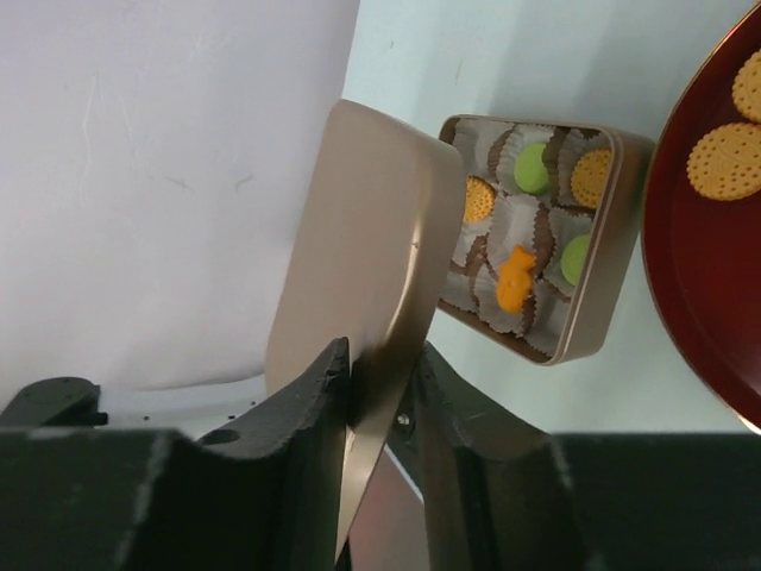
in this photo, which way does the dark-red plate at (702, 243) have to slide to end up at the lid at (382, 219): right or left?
left
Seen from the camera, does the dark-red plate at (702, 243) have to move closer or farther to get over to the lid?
closer
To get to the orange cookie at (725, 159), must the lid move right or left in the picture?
right
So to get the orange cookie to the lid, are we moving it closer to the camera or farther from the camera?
closer
